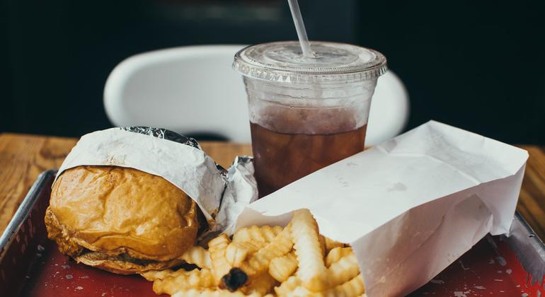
[request] Looking at this photo, what's the depth of the clear plastic cup? Tell me briefly.
[reply] The depth is 561 mm.
[request] Looking at this photo, what's the depth of the plastic cup lid? Tell me briefly.
[reply] The depth is 543 mm.
[request] Looking at this photo, what's the depth of the hamburger? Tell me briefly.
[reply] The depth is 490 mm.
[request] Looking at this photo, what's the depth of the crinkle-cut french fry at pixel (308, 251)? Tell me briefly.
[reply] The depth is 473 mm.
[request] Looking at this photo, what's the depth of point (117, 145)? Tell me briefly.
[reply] The depth is 527 mm.
[request] Looking at this photo, what's the depth of point (28, 159)? Tell me briefly.
[reply] The depth is 693 mm.
